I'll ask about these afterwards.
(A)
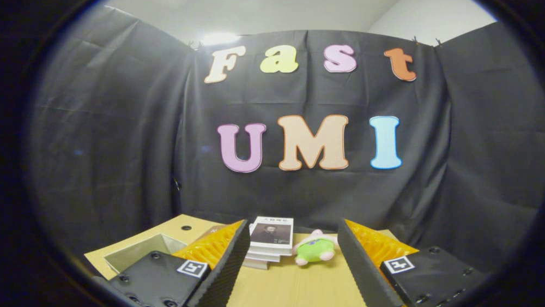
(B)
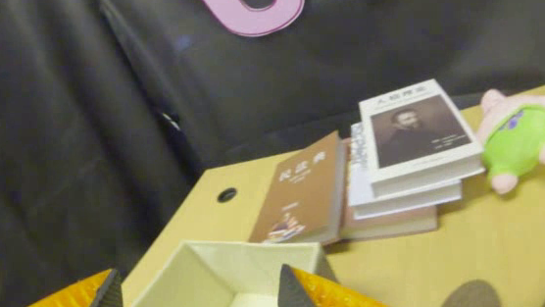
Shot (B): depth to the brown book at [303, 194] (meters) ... 0.549
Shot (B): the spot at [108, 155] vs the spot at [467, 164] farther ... spot at [108, 155]
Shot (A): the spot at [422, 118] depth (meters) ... 0.708
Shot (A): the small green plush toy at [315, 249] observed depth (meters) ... 0.493
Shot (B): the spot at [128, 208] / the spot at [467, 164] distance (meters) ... 0.849
